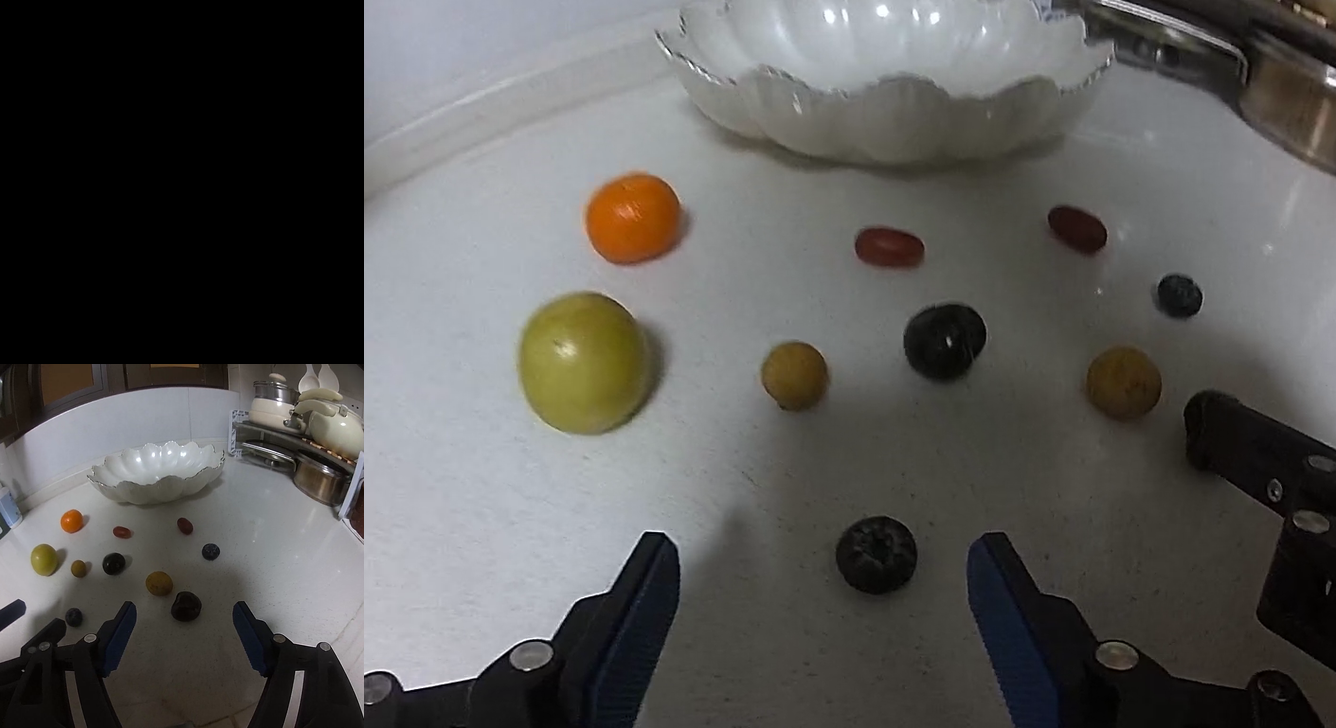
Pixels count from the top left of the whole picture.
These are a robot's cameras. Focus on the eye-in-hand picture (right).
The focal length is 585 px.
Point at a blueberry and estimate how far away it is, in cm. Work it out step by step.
Location: (876, 552)
Edge pixels: (836, 565), (916, 546)
Apparent span = √((916 − 836)² + (565 − 546)²) = 82 px
Actual span ≈ 2.2 cm
Depth = focal length × actual span ÷ apparent span = 585 × 2.2 ÷ 82 = 15.7 cm
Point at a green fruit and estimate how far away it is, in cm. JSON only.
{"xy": [582, 361], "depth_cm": 17.4}
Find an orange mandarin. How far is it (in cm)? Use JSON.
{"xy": [632, 217], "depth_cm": 24.1}
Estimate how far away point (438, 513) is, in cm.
17.6
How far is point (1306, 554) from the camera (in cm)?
6.6
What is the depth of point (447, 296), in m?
0.258
